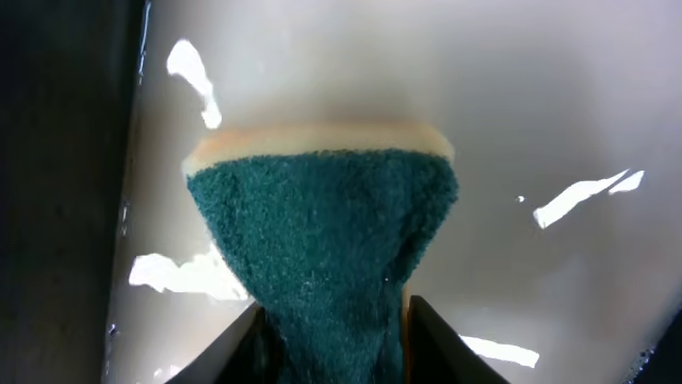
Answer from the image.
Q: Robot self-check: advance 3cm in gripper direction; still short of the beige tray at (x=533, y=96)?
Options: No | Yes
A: No
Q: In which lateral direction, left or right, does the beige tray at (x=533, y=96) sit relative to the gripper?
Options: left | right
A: right
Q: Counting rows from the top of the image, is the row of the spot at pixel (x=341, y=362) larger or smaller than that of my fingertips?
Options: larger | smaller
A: larger
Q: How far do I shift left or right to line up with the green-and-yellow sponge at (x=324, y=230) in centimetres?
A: Left by 0.2cm
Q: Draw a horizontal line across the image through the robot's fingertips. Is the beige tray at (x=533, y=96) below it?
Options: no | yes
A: no
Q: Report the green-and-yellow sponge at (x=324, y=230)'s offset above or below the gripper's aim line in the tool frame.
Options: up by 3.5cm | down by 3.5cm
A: up by 3.5cm
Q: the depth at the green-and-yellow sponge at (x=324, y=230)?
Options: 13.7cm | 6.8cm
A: 6.8cm
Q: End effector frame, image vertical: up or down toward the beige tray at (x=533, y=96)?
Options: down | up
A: up
